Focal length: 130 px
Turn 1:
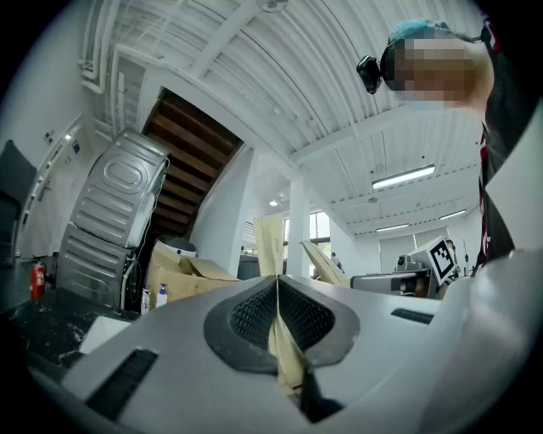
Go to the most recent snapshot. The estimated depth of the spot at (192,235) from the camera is 2.2 m.
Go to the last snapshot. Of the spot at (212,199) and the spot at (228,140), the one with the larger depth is the spot at (212,199).
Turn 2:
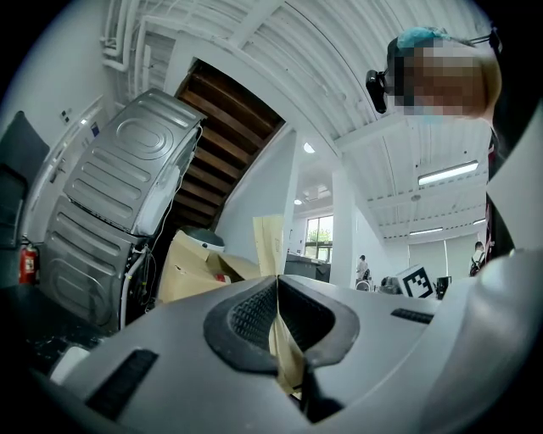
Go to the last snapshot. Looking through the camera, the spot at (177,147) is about 0.6 m away.
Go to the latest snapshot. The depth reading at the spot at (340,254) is 1.3 m.
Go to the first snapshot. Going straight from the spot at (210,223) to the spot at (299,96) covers 1.9 m.
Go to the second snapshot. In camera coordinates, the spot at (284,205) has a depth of 1.0 m.
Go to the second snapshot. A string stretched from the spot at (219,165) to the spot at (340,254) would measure 1.9 m.
